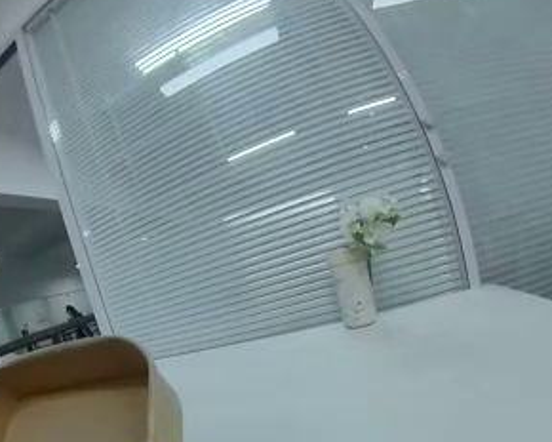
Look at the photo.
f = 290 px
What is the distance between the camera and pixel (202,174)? Depth: 84.9 centimeters.
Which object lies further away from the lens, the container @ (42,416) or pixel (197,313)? I think pixel (197,313).
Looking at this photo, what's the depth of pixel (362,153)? I'd say 81.2 centimeters.
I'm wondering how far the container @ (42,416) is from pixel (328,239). That's roughly 74.7 centimeters.
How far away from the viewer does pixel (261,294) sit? The camera is 80.0 centimeters from pixel (261,294).
